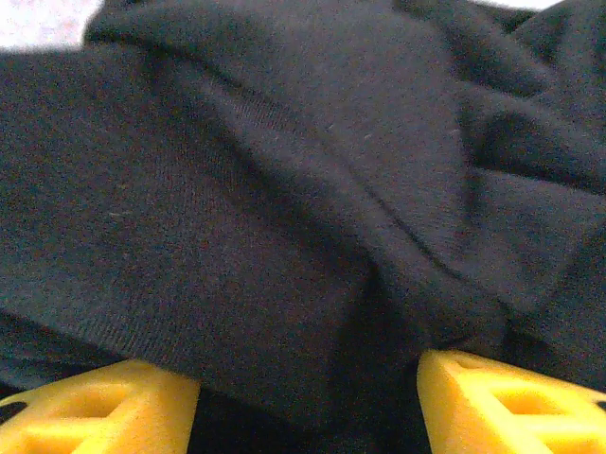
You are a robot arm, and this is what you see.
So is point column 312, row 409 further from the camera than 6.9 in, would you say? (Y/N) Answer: N
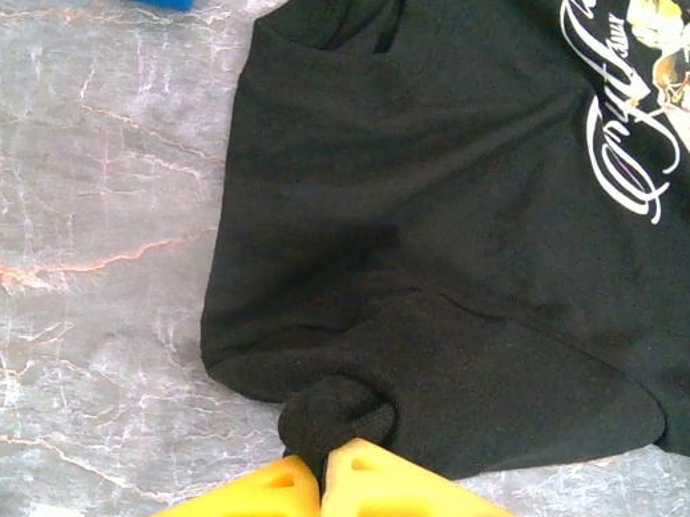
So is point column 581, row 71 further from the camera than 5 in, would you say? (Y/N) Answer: Y
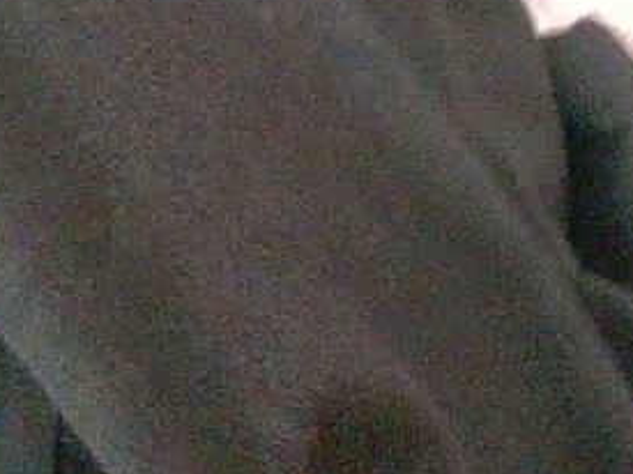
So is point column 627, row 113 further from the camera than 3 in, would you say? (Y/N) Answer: Y
